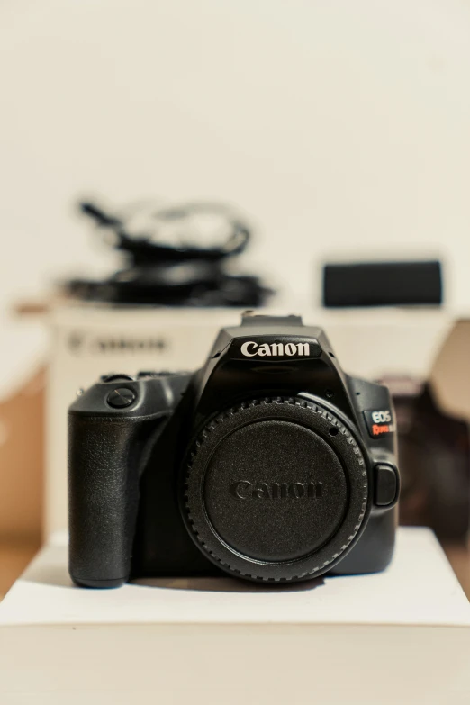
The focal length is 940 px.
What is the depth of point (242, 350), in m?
0.336
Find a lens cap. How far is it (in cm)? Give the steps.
Position in the image: (275, 490)
Edges: (203, 551), (346, 427)
Span in the image = sqrt((346 - 203)^2 + (551 - 427)^2) = 189 px
Physical span: about 6.8 cm
Distance = focal length * physical span / span in the image = 940 * 6.8 / 189 = 33.8 cm
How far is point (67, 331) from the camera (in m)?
0.445
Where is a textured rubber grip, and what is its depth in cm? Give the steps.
Position in the image: (103, 496)
Edges: (97, 586), (108, 419)
Span in the image = sqrt((108 - 97)^2 + (586 - 419)^2) = 167 px
Physical span: about 6.1 cm
Distance = focal length * physical span / span in the image = 940 * 6.1 / 167 = 34.3 cm
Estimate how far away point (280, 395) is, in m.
0.342
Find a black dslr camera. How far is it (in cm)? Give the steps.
Position in the image: (234, 466)
Edges: (69, 491), (393, 442)
Span in the image = sqrt((393 - 69)^2 + (491 - 442)^2) = 328 px
Physical span: about 11.9 cm
Distance = focal length * physical span / span in the image = 940 * 11.9 / 328 = 34.1 cm
